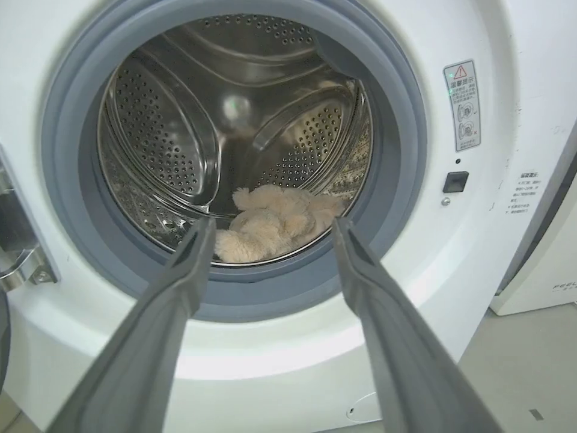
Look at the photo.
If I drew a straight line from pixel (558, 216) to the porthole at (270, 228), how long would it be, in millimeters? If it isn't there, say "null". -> 575
